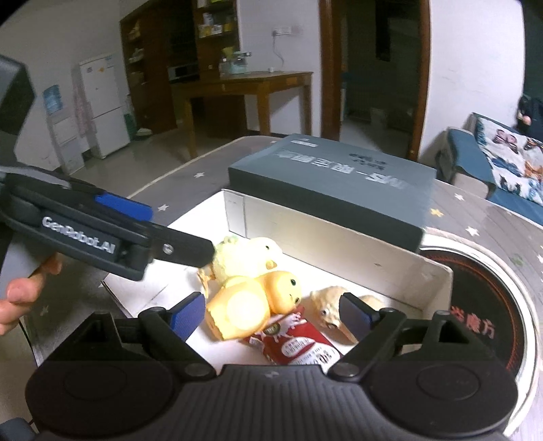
[request] Camera distance of the peanut-shaped toy at (325,301)? Use centimeters.
[reply] 21.0 cm
[request] Estimate the true distance between the round black-and-white disc at (475,305) and the open white box at (339,251). Use centimeters.
[reply] 19.5 cm
[request] Which is nearer to the camera, would you say: the yellow plush chick at (244,257) or the red snack packet at (301,345)?
[reply] the red snack packet
